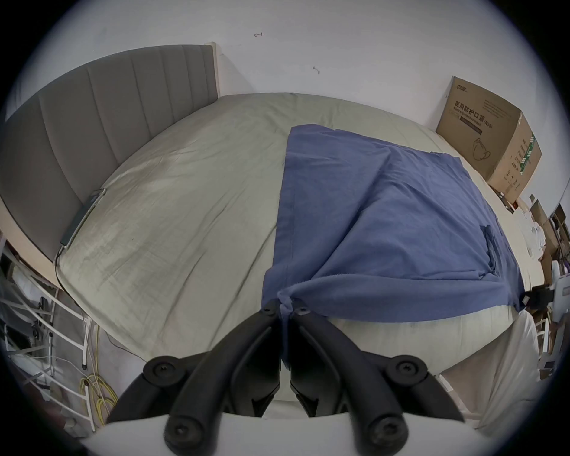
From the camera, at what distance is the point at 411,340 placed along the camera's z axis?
0.11 metres

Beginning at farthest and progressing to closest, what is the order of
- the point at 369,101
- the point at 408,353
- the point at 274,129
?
1. the point at 369,101
2. the point at 274,129
3. the point at 408,353

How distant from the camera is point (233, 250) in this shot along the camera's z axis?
0.17 metres

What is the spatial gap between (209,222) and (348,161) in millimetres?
252

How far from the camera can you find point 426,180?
0.904 feet

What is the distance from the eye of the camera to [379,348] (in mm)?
112

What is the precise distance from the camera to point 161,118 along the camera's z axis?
43.4 centimetres

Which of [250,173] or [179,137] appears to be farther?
[179,137]

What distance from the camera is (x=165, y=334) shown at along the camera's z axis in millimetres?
112

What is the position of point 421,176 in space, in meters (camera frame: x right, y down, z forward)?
(0.287, -0.108, 0.278)

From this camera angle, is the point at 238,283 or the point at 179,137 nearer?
the point at 238,283

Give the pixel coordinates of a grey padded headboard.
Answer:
[88,122]

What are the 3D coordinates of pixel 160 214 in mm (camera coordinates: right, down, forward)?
(-177, -19, 203)

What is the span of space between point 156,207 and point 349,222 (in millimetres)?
270

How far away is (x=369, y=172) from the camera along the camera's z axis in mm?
257

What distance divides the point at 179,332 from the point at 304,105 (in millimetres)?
783

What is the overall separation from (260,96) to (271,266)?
0.94 metres

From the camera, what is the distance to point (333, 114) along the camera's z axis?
517mm
